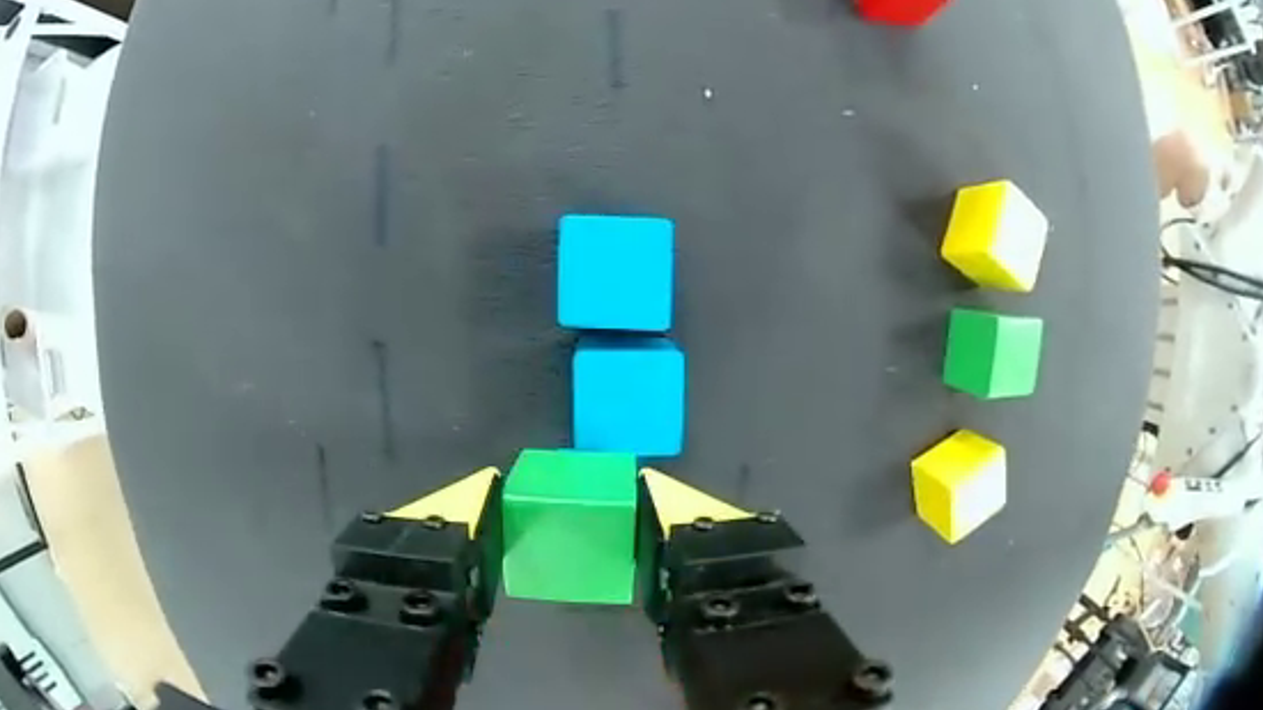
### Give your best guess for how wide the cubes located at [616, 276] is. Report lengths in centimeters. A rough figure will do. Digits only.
3

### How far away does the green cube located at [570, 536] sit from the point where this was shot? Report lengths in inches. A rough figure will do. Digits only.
4

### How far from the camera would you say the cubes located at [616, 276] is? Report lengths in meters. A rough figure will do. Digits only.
0.13

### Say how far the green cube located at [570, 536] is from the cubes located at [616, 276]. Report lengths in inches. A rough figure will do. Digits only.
3

